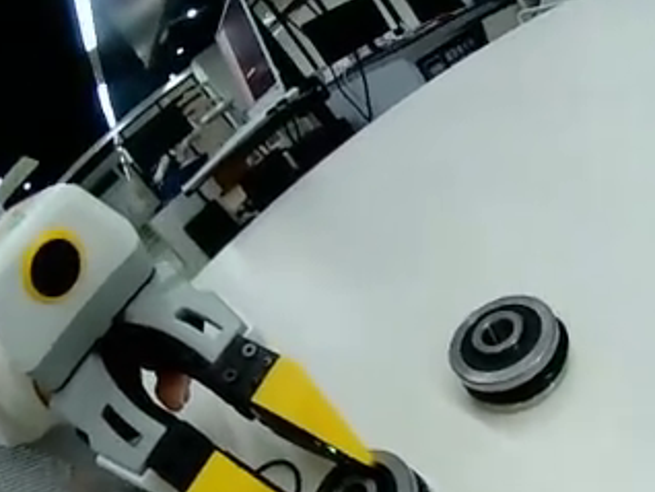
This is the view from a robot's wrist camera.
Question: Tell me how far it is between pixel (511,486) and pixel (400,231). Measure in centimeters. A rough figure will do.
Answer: 21 cm.

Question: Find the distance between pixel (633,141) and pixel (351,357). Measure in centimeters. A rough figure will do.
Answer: 22 cm.

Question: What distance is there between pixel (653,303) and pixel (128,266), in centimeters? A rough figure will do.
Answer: 20 cm.

